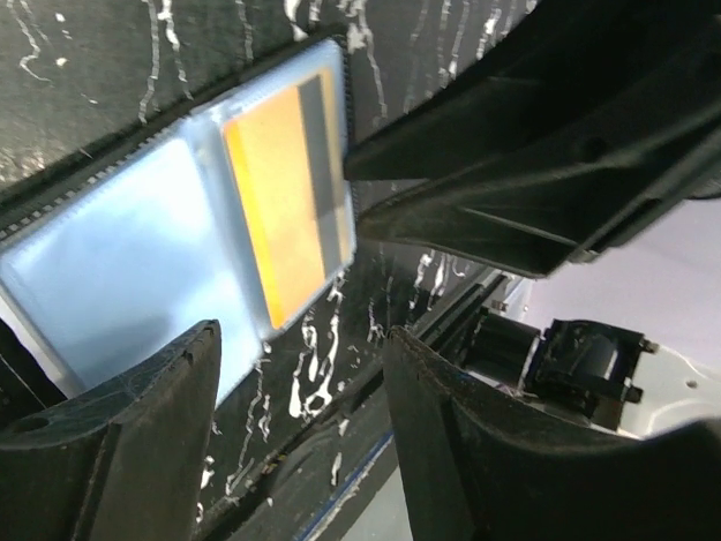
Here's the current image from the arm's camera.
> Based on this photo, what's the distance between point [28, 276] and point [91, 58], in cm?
Roughly 5.4cm
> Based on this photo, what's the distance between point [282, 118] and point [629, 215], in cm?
Roughly 12.9cm
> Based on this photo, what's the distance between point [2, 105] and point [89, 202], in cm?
Roughly 2.7cm
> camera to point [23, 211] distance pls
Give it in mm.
Roughly 107mm
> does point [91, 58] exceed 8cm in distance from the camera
Yes
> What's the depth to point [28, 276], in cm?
Roughly 10.4cm
